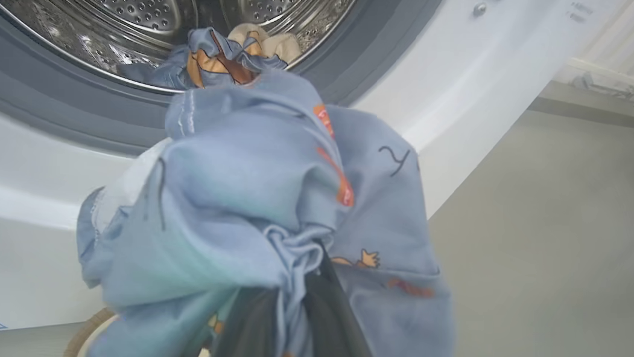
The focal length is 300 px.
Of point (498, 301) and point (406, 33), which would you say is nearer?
point (406, 33)

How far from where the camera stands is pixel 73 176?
0.658 feet

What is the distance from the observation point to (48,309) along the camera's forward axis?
28.8cm

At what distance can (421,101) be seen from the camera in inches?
9.90

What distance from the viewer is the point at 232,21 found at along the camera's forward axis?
1.549ft

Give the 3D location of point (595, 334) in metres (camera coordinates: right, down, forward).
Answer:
(0.533, 0.298, 0.559)

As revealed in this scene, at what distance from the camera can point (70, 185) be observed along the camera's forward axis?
0.205m

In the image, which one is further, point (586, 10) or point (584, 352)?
point (584, 352)

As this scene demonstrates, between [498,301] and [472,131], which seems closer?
[472,131]

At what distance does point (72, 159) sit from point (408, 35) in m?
0.246

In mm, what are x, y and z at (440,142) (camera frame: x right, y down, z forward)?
(111, -33, 273)

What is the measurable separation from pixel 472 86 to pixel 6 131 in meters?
0.329

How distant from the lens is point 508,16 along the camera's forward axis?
211 mm

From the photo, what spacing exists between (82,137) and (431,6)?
24.2 cm

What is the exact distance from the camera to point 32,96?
0.537 feet

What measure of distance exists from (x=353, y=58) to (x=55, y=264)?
0.303 m

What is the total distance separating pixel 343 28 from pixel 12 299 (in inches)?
15.62

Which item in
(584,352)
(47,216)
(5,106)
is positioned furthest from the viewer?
(584,352)

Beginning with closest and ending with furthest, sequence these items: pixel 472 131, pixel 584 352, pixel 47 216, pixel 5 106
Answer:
pixel 5 106
pixel 47 216
pixel 472 131
pixel 584 352

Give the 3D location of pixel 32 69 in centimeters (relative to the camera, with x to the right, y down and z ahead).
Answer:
(-19.4, -7.5, 18.2)

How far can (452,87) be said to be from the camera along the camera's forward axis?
246 mm

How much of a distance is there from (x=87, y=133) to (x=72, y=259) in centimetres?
13.1

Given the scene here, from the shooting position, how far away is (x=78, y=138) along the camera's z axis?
0.596ft
